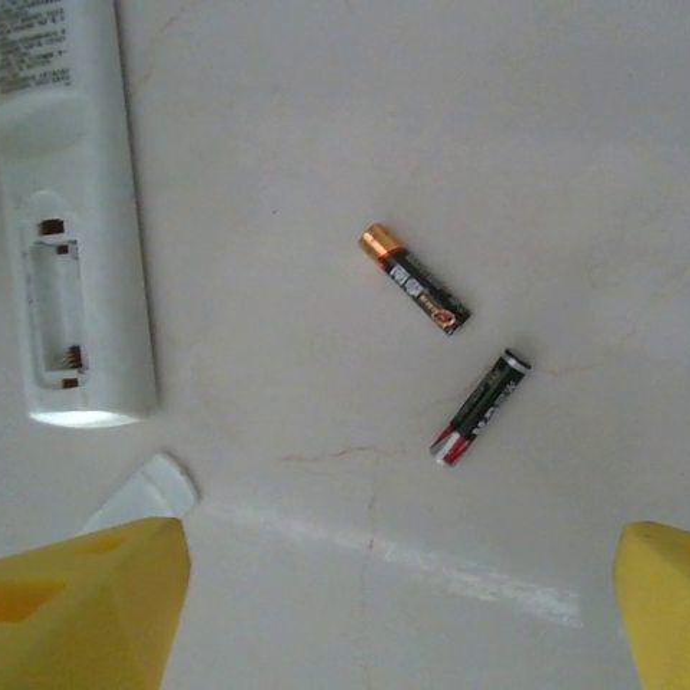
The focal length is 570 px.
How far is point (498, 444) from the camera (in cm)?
18.6
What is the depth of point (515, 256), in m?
0.179
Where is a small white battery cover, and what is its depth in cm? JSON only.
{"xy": [145, 496], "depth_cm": 22.2}
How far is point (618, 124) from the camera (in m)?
0.168
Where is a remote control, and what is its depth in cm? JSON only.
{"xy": [74, 216], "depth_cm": 19.8}
